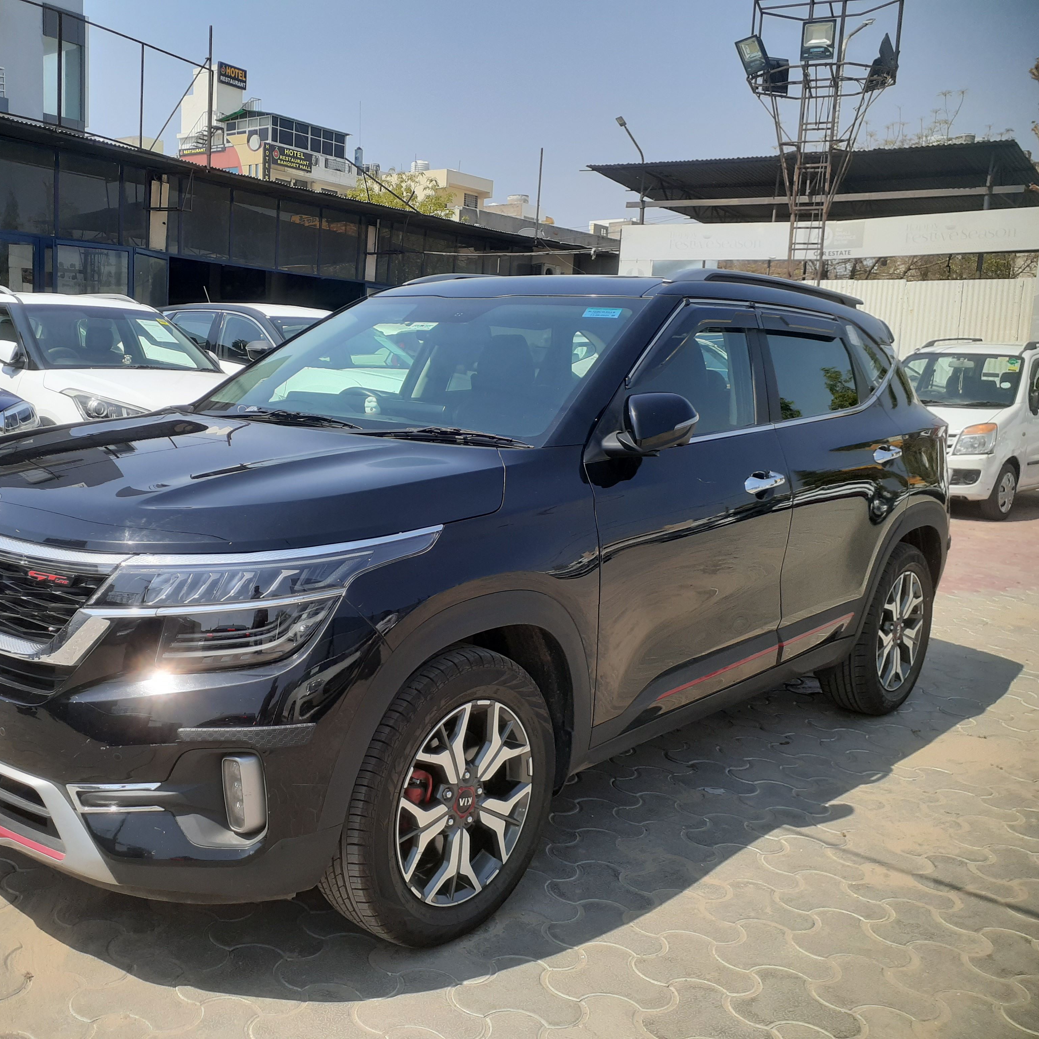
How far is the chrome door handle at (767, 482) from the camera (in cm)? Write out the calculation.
Edges: (746, 492), (780, 473)
Actual span ≈ 11.9 cm
Span in pixels = √((780 − 746)² + (492 − 473)²) = 39 px
Focal length ≈ 1080 px
Depth = focal length × actual span / span in pixels = 1080 × 11.9 / 39 = 329.5 cm
